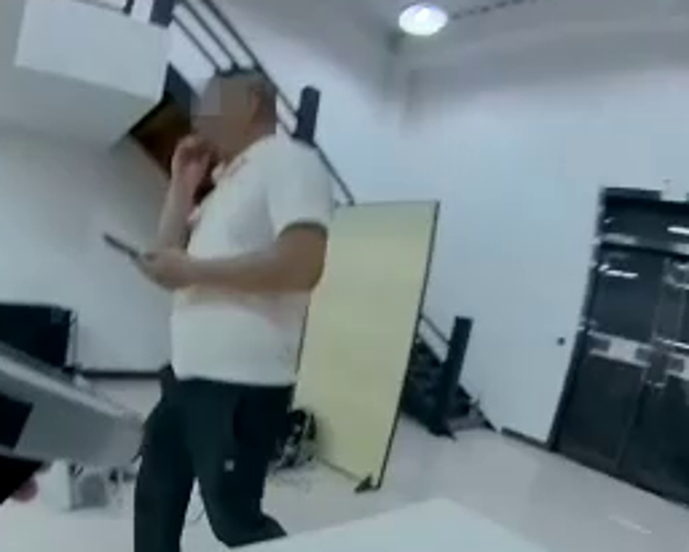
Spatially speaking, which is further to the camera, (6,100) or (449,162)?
(449,162)

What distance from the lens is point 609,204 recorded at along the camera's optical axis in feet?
15.720

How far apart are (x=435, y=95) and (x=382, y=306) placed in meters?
5.184

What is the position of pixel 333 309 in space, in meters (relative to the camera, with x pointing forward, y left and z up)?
(2.824, 0.070, -0.224)

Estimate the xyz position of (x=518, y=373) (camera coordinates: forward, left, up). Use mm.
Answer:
(5020, -2252, -1128)

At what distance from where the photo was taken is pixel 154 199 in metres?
4.283

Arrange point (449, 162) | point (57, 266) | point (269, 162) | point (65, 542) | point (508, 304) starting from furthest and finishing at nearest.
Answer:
point (449, 162), point (508, 304), point (57, 266), point (65, 542), point (269, 162)

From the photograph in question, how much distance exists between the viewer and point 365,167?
6.307 m

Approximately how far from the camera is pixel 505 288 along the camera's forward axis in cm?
539.6

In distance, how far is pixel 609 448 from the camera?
4126 millimetres

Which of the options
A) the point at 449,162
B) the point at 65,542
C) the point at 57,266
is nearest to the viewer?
the point at 65,542

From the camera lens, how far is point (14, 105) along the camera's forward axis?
9.138ft

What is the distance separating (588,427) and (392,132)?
5.045 meters

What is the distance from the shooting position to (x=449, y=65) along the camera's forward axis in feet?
21.469

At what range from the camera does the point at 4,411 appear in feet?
0.344

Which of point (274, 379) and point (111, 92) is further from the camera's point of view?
point (111, 92)

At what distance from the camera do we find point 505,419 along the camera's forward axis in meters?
4.966

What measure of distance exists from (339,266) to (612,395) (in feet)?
12.169

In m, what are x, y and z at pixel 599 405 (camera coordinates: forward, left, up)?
(4.359, -3.051, -1.306)

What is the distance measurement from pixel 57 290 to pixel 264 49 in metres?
3.798

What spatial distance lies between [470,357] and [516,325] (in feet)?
2.431

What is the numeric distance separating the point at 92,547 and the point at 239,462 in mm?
1041
